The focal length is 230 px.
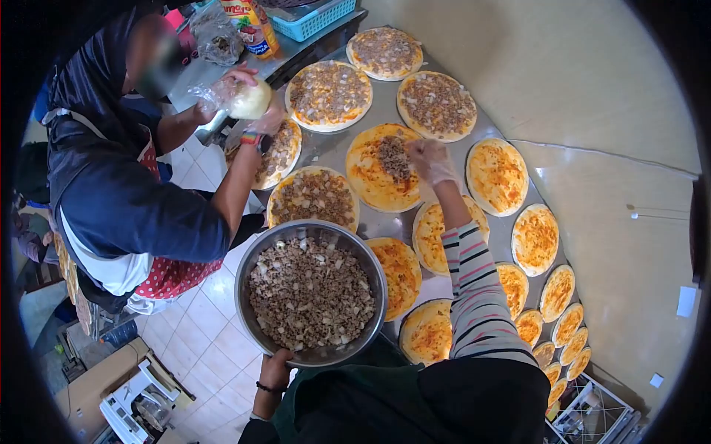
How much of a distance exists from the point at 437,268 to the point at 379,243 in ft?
0.519

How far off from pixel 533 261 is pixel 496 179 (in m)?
0.256

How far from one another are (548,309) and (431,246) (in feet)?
1.679

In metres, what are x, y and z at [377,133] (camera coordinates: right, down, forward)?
(0.038, -0.217, 0.471)

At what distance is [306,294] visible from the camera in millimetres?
422

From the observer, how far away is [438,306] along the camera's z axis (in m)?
0.507

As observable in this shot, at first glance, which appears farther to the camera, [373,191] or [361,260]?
[373,191]

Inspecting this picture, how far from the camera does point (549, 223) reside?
48.8 cm

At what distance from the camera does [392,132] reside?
47.1cm

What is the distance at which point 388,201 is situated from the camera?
48.5 centimetres

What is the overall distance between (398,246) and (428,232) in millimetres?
78

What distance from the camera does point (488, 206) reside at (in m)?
0.498

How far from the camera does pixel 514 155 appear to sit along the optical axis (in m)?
0.477

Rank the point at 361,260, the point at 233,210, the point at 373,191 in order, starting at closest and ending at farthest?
the point at 233,210
the point at 361,260
the point at 373,191

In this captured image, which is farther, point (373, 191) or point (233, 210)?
point (373, 191)

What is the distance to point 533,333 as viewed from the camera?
0.529 meters

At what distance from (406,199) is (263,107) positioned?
1.130ft

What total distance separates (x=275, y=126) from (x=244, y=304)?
0.341 m

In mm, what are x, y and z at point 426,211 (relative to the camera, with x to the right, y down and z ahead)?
(149, -46, 497)

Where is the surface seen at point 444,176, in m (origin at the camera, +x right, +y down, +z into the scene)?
(0.139, -0.090, 0.348)

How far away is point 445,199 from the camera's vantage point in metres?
0.352

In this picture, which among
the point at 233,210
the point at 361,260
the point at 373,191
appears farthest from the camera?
the point at 373,191
